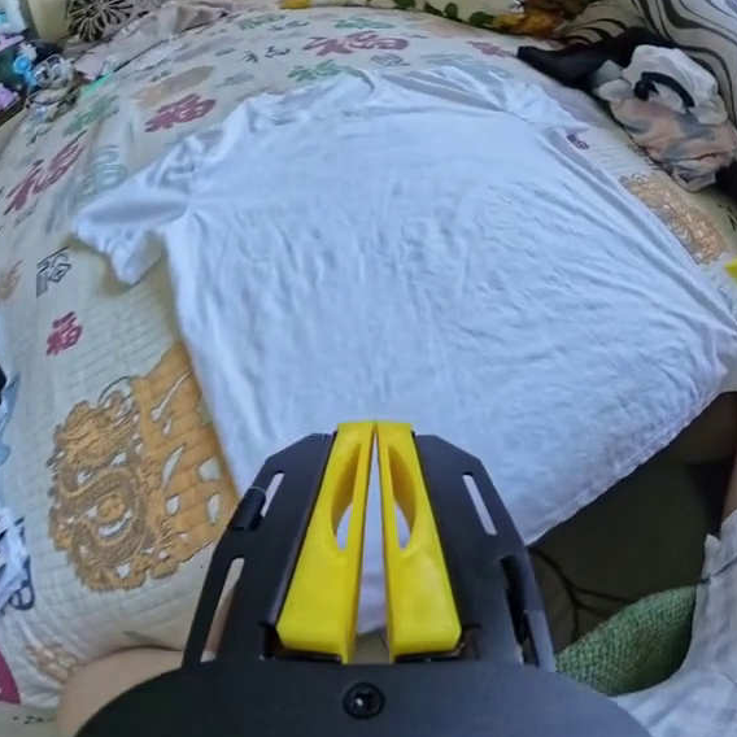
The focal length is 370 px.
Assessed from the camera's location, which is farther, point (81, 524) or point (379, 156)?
point (379, 156)

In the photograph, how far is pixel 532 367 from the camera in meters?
0.337

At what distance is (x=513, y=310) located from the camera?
36.2 centimetres

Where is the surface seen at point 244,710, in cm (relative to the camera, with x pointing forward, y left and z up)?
(3.7, 1.9, -5.0)

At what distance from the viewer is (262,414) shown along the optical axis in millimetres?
315

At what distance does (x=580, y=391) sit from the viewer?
12.98 inches

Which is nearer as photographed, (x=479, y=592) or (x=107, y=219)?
(x=479, y=592)

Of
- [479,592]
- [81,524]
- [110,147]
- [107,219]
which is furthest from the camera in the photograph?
[110,147]

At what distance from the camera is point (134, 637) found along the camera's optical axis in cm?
24.3

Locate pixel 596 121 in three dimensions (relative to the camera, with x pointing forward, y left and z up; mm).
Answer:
(590, -468, 540)

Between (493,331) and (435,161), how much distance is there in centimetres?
27.6

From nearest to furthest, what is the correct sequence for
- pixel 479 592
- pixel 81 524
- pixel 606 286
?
pixel 479 592 → pixel 81 524 → pixel 606 286

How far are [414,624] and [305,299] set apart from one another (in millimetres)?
339

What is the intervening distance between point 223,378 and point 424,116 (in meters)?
0.512

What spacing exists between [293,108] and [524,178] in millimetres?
394

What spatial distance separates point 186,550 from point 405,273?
0.339 metres

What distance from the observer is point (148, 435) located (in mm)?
308

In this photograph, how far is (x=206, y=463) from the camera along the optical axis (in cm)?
29.6

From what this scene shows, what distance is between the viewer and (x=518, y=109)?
55.6 cm

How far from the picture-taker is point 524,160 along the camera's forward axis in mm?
475

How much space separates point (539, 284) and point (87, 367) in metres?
0.513

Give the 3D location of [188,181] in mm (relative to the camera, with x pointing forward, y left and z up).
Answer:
(459, 256, 275)

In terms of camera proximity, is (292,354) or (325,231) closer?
(292,354)
